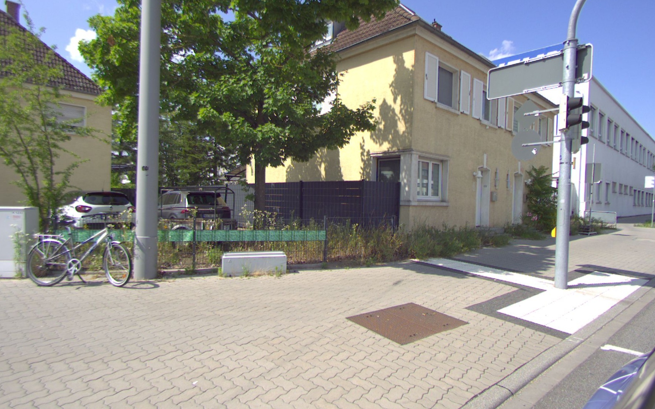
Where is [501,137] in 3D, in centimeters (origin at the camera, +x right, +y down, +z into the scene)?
(679, -254, 1469)

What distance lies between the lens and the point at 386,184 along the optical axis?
10.3 meters

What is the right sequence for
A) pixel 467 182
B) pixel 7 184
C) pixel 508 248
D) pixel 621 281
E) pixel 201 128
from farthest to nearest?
pixel 7 184 > pixel 467 182 > pixel 508 248 > pixel 201 128 > pixel 621 281

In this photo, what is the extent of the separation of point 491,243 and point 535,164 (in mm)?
7928

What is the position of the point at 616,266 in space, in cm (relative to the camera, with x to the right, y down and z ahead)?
(664, 137, 875)

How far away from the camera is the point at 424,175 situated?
1158 centimetres

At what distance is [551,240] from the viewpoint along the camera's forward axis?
1331cm

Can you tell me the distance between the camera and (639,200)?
42915 millimetres

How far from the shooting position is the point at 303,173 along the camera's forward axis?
1397cm

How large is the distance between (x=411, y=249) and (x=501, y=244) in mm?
4267

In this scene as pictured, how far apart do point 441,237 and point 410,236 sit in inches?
57.4

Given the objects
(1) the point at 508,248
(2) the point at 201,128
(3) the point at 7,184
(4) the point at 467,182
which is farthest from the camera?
(3) the point at 7,184

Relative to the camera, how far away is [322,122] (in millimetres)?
8140

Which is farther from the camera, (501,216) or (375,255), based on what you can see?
(501,216)

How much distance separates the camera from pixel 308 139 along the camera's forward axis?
8905mm

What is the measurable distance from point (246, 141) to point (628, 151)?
41598 millimetres

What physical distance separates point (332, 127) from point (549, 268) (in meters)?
5.56

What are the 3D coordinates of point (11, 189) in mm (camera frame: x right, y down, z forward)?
(-14347, -662, 16302)

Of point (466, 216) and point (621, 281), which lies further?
point (466, 216)

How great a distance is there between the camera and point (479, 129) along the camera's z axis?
13398 mm

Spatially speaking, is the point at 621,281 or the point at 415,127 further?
the point at 415,127

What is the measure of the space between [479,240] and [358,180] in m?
4.30

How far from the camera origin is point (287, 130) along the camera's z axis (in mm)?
7721
